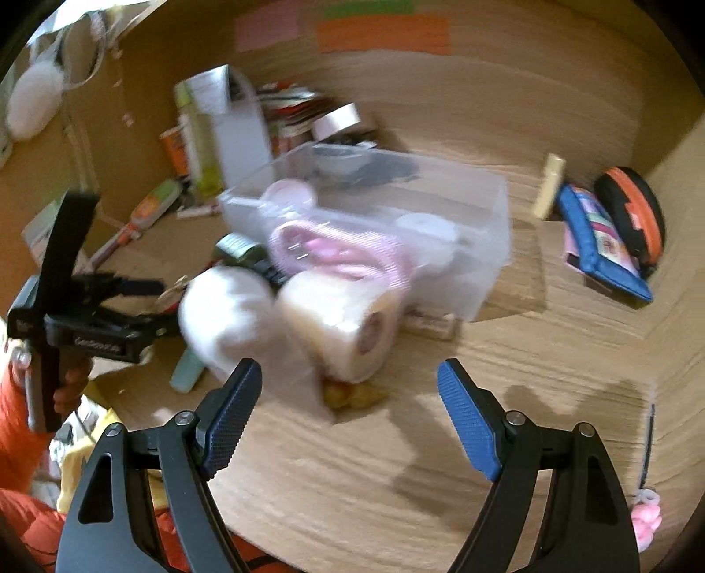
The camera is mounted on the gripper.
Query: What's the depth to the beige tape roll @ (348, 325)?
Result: about 14.3cm
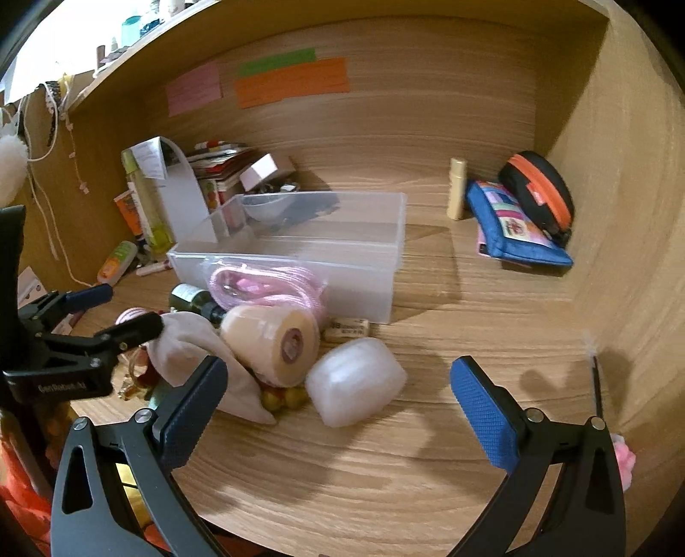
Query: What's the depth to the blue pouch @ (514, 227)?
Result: about 26.0cm
